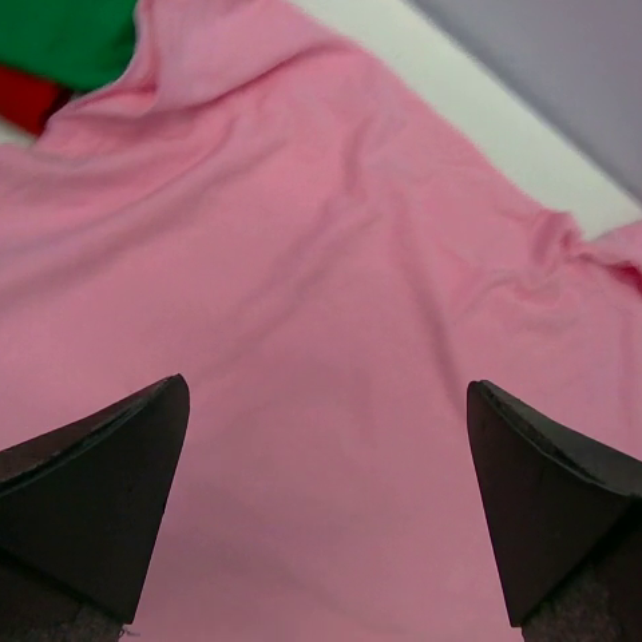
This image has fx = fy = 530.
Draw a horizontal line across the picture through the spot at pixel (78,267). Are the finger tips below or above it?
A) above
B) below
B
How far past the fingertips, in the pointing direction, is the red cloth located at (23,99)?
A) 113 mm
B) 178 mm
B
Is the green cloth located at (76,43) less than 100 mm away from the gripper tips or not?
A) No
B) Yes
A
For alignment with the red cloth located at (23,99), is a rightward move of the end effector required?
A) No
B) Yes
A
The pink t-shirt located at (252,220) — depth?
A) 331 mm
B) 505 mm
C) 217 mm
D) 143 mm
A
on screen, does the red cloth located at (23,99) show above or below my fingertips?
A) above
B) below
A
